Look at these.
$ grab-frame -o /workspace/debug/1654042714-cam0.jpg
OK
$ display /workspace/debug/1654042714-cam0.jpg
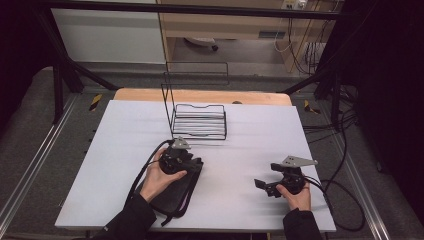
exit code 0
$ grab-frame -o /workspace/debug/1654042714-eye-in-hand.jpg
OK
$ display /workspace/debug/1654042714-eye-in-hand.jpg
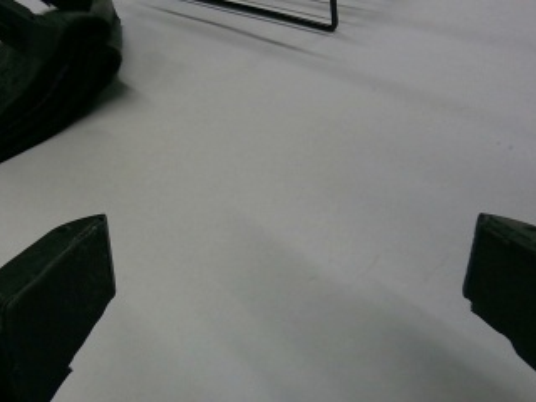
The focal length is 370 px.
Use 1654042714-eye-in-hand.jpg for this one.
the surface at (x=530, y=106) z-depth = 175 mm
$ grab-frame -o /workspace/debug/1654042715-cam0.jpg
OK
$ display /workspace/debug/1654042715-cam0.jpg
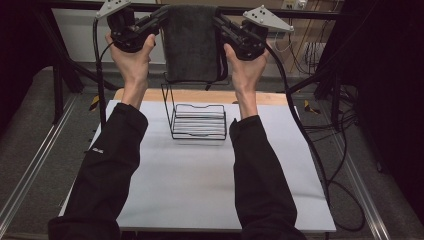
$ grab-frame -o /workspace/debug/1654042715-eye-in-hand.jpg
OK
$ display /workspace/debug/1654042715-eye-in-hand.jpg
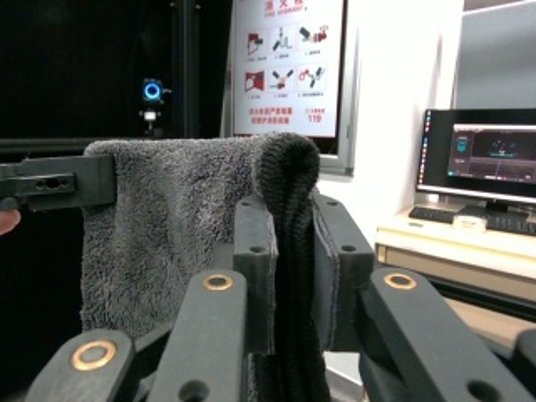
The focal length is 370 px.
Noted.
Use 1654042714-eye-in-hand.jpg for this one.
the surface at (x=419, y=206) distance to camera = 154 mm
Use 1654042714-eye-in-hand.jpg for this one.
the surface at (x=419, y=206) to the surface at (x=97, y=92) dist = 228 mm
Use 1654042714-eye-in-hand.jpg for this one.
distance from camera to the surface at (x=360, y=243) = 149 mm
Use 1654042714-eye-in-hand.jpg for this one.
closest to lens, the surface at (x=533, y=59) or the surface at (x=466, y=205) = the surface at (x=466, y=205)
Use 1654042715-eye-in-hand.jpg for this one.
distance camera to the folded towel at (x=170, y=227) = 163 mm
